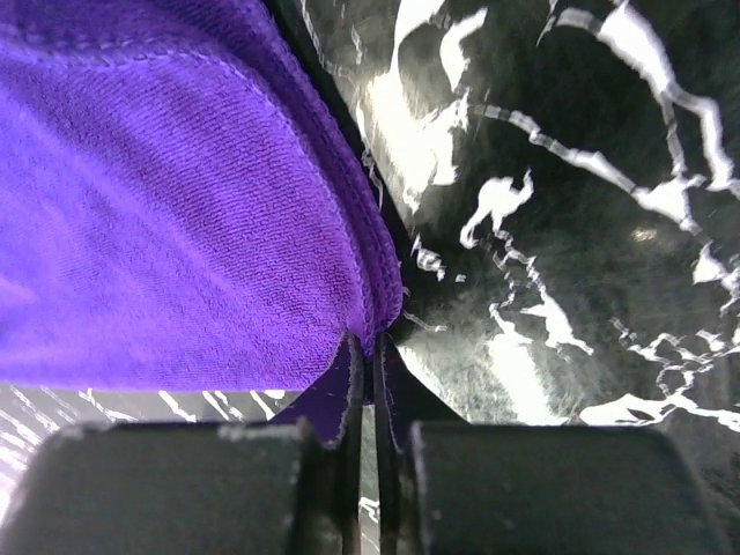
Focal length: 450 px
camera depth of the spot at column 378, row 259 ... 12.4 centimeters
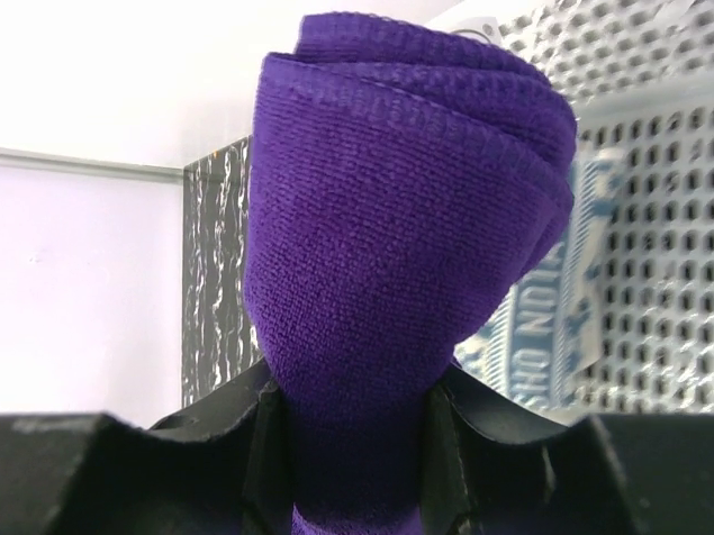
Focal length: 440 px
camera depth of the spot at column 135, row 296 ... 98.0 centimeters
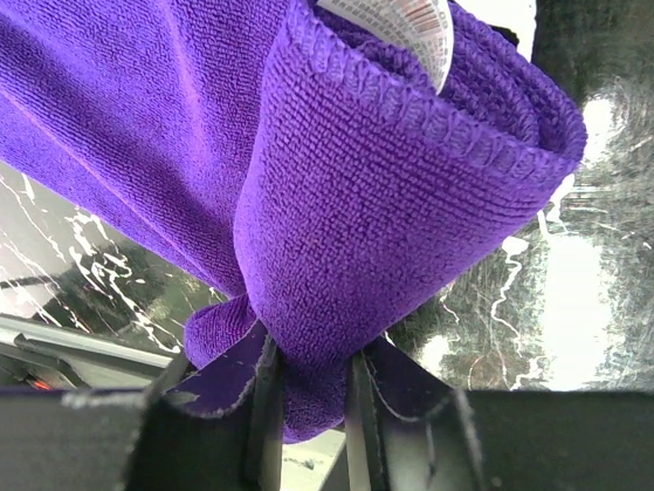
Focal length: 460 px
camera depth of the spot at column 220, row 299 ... 22.4 centimeters
